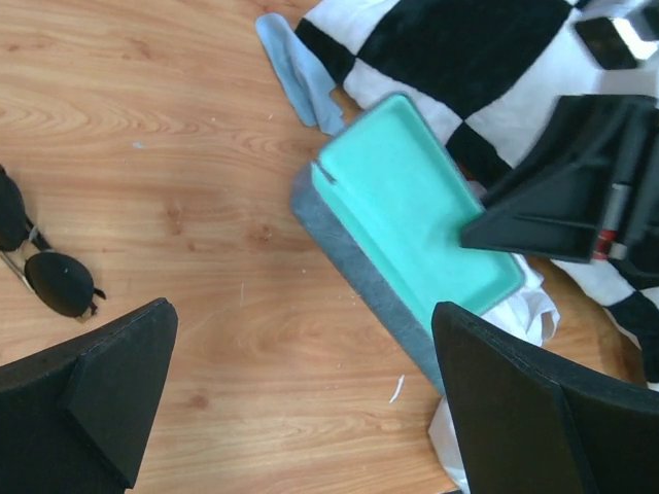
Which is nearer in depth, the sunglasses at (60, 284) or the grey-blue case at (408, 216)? The grey-blue case, by the look of it.
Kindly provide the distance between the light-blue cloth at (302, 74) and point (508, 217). The distance is about 30.2 centimeters.
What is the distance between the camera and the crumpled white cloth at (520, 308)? That's 50.9 centimeters.
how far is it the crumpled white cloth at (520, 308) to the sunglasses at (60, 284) ~46.1 centimeters
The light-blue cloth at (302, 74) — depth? 48.8 centimeters or so.
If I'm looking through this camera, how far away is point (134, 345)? It's 11.0 centimeters away.
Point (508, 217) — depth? Approximately 28.2 centimeters.
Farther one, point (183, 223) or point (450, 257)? Point (183, 223) is the farther one.
